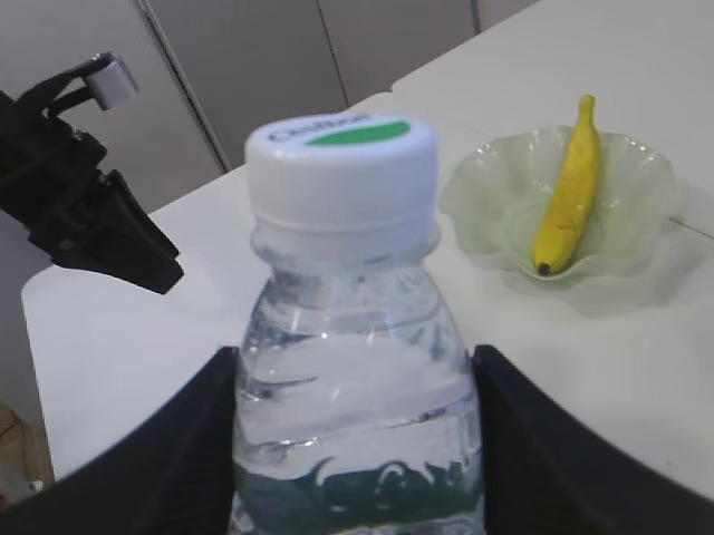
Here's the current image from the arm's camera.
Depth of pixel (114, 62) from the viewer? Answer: roughly 39 cm
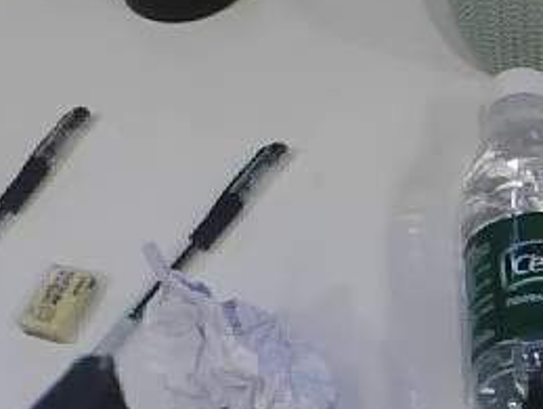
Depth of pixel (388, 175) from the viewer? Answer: roughly 49 cm
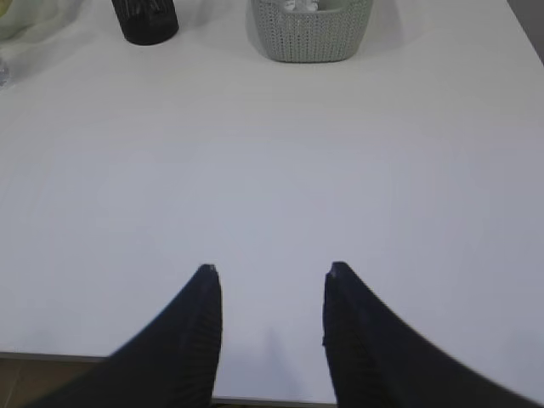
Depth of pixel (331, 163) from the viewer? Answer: roughly 44 cm
